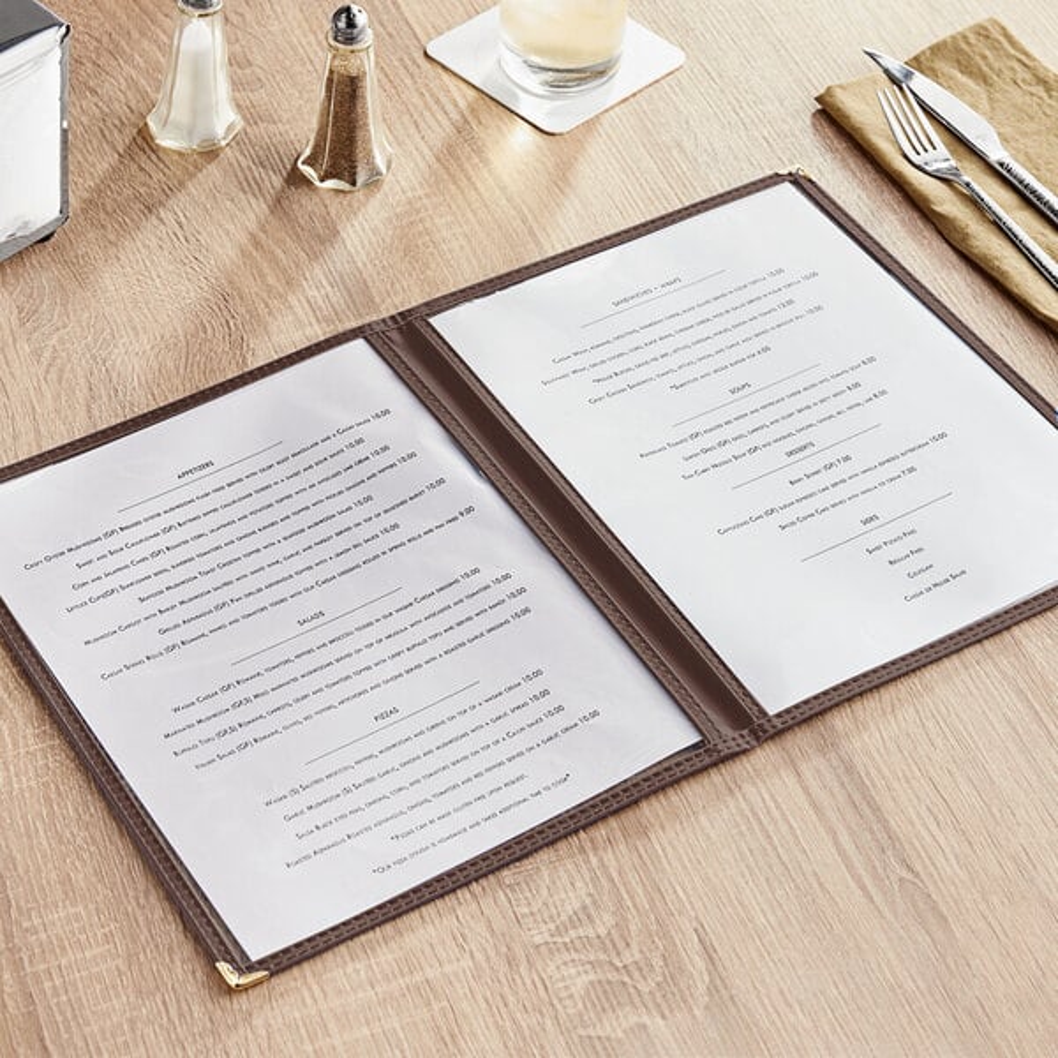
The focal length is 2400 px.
**Question:** Is the square coaster at x=556, y=108 farther from the camera than the point at x=930, y=817, or is it the other way around?
**Answer:** the square coaster at x=556, y=108

**Question:** Give me the direct distance from the point at x=930, y=817 to the square coaster at x=556, y=108.
**Answer:** around 44.5 cm

**Question:** At what distance from the camera does the point at x=722, y=870 appear?
**Answer:** around 100.1 cm

**Question:** Distance of the point at x=540, y=660 from camera < 200 cm? Answer yes or no.
**Answer:** yes

**Question:** Say whether the point at x=931, y=418 is located less than 200 cm from the camera that shot this. Answer yes or no.
**Answer:** yes

**Question:** How far does the point at x=722, y=870 sit from the point at x=540, y=660?
**Answer:** around 12.2 cm

